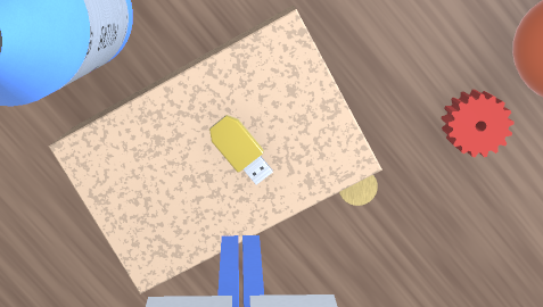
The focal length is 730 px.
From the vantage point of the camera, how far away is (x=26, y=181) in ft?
1.533

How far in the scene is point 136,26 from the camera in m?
0.444

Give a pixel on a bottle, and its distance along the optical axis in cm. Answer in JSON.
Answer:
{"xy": [21, 25], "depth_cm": 28.8}

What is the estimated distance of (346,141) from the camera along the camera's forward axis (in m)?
0.406

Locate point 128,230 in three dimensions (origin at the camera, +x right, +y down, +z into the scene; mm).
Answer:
(-83, 44, 418)

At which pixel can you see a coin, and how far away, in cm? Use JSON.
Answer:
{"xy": [361, 191], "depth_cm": 46.8}

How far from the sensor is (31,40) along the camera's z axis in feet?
0.962

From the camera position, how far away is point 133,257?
0.422 metres

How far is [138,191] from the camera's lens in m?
0.412

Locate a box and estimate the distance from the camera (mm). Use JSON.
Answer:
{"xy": [184, 177], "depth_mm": 410}

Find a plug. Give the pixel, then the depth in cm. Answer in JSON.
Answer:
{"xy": [239, 148], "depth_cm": 39.8}

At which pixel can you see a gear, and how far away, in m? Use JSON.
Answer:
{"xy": [477, 123], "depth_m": 0.458}

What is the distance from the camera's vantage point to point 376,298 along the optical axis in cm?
48.8

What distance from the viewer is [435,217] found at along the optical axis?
474 mm

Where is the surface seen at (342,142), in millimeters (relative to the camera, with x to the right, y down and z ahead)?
(39, -6, 406)
